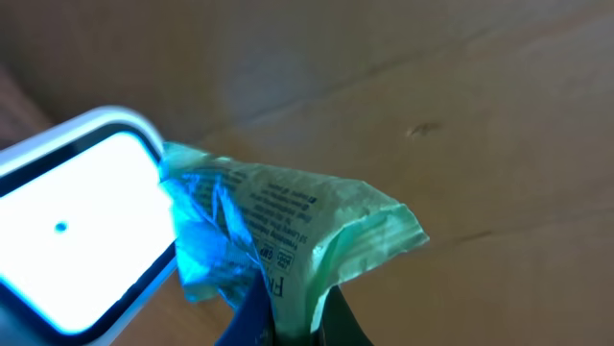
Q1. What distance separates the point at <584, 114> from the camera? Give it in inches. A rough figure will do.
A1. 7in

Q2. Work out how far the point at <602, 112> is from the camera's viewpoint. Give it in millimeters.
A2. 173mm

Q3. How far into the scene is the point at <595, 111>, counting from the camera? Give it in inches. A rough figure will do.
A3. 7in

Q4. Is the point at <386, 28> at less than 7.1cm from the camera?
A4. No

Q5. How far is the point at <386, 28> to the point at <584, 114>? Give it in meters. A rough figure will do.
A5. 0.12m

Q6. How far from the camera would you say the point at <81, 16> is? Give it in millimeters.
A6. 183mm

